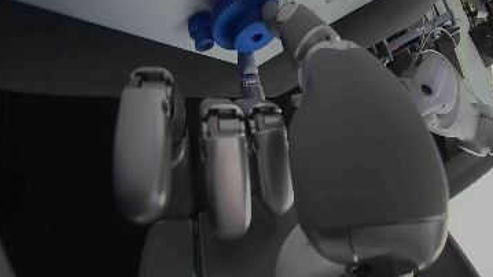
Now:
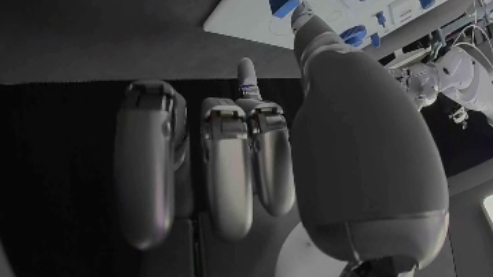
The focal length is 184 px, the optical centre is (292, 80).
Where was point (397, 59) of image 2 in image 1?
hidden
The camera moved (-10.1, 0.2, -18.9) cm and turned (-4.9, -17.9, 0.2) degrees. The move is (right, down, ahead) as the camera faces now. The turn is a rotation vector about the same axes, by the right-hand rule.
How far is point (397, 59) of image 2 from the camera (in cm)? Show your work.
Same point in image 1: hidden, so can't triangulate
Depth ≈ 162.0 cm
